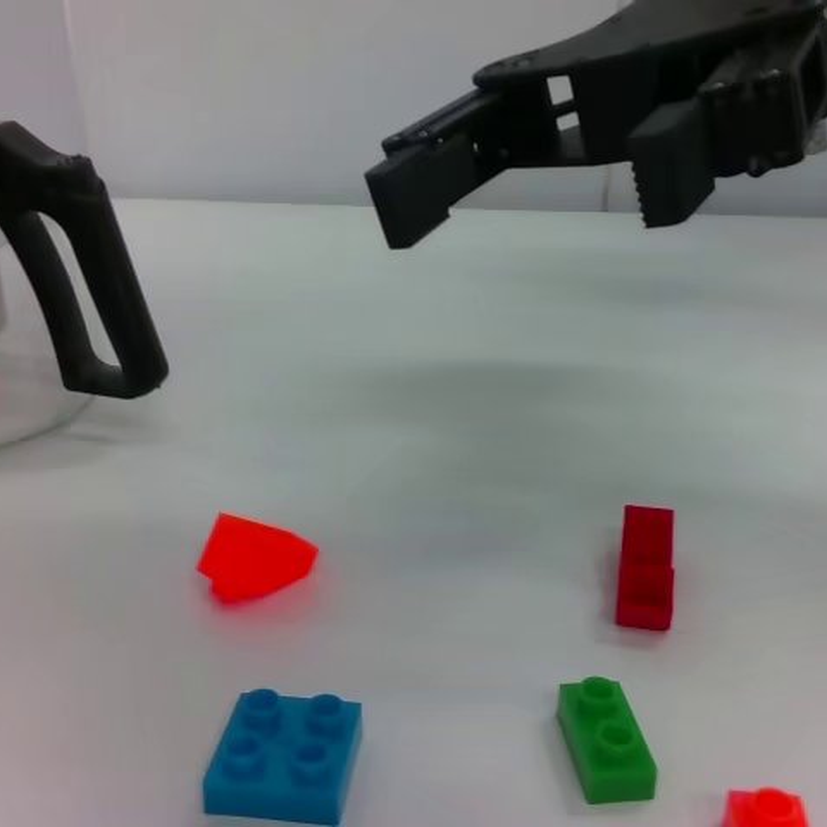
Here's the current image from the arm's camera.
Suppose the planner mirrors the frame horizontally. Which side, left or right, holds the blue block at (285, 758)?
Right.
Scanning upward from the bottom edge of the image, which of the black handle at (24, 180) or the green brick at (605, 745) do you hit last?
The black handle.
Starting at the middle of the photo, does the path to the black handle at (24, 180) head away from or towards the left border?
Towards.
If both were identical tools, which would look smaller to this wrist camera, the black handle at (24, 180) or the blue block at (285, 758)?
The black handle.
From the camera's angle, does the green brick at (605, 745) head right if it's pushed away from the blue block at (285, 758)?
Yes.
Which way would a fan aimed from the black handle at (24, 180) at the green brick at (605, 745) push the air, right or left as seen by the camera?
Right.
